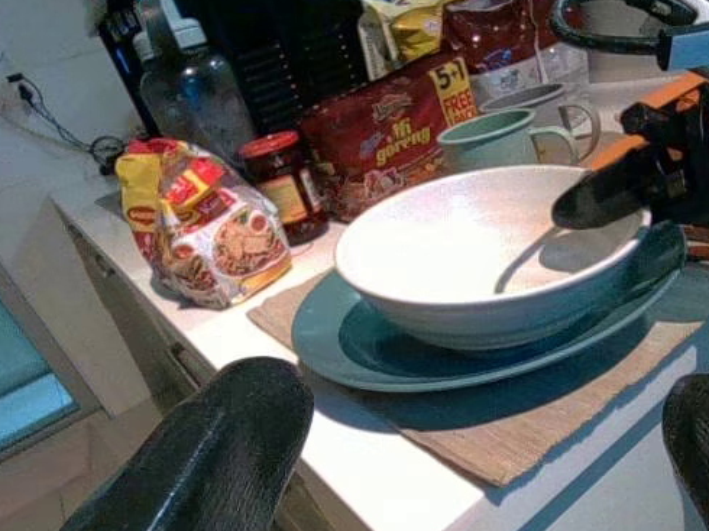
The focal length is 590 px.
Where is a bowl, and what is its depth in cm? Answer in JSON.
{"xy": [463, 258], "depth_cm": 37.4}
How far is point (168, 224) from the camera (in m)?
0.474
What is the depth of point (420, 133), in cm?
59.1
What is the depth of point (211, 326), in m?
0.488
